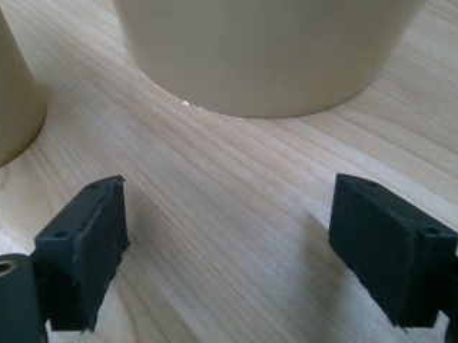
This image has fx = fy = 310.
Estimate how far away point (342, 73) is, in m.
0.116
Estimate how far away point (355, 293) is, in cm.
9.6
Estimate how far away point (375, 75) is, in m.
0.135
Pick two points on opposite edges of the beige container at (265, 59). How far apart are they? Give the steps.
Actual size ~ 10.7 cm
Opposite edges: (135, 58), (387, 58)
Apparent size = 387 - 135 = 252 px
